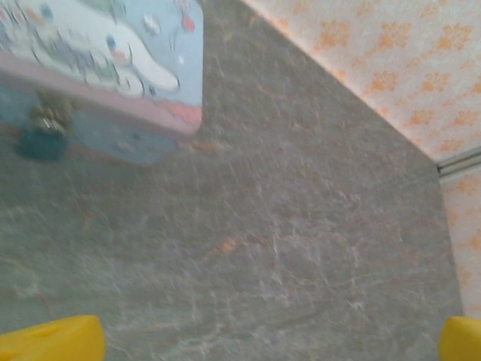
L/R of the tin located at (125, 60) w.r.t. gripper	left
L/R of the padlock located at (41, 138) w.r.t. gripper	left
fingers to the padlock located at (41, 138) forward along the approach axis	138 millimetres
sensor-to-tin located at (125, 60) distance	214 millimetres
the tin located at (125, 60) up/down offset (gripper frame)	up by 63 millimetres
